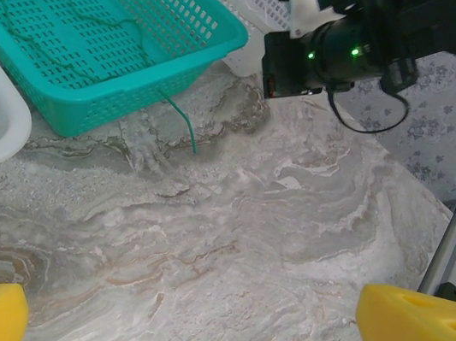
Which way should you move, and how far in each direction, so you point directly at the teal basket at (95, 44)?

0.126 m to the left, 0.040 m up

How much reach is still needed along the approach axis to get level with the teal basket at (95, 44)?

0.404 m

